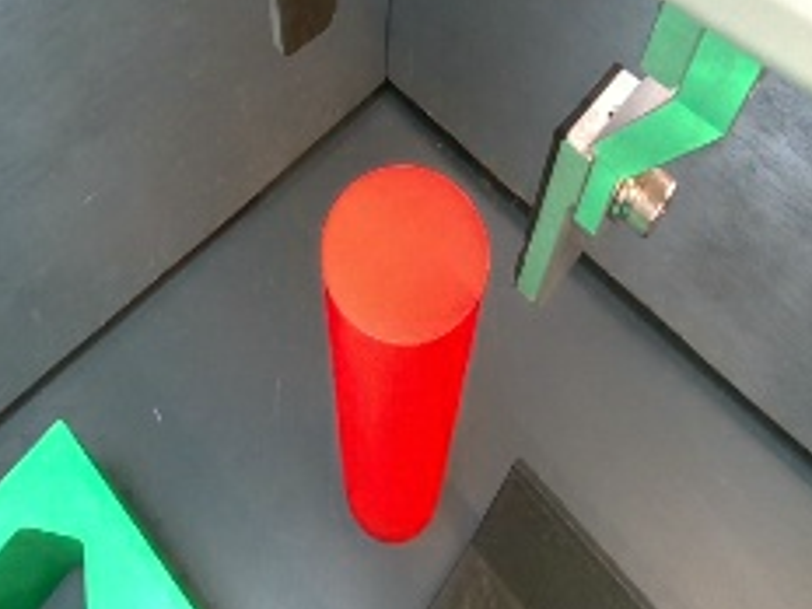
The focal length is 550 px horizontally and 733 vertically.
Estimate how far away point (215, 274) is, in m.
0.34
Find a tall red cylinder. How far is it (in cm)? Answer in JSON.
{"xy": [404, 253], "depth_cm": 16.2}
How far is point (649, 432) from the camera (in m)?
0.29
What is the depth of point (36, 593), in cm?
24.7
